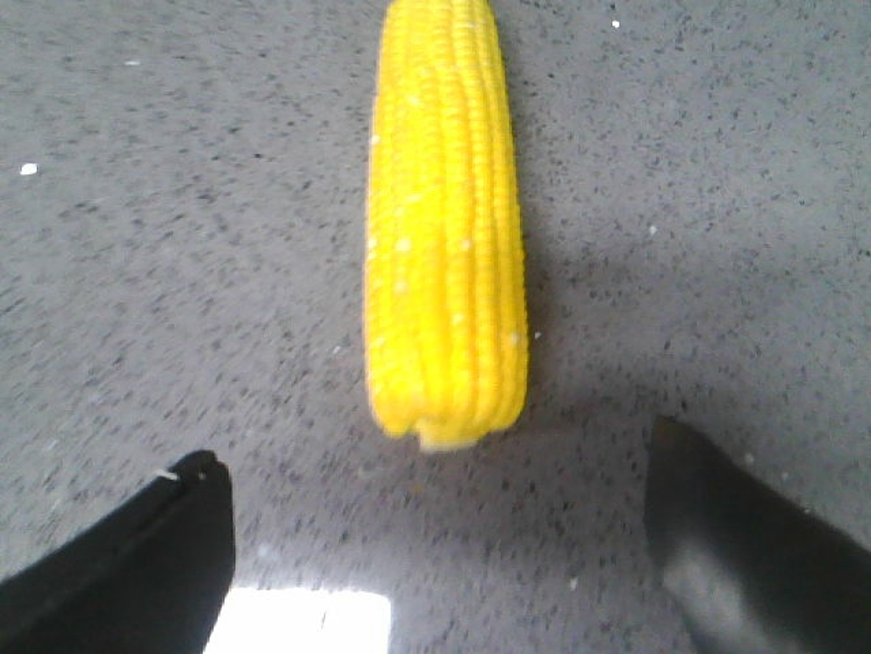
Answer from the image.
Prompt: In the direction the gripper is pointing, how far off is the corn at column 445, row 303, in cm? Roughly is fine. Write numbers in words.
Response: Nine centimetres.

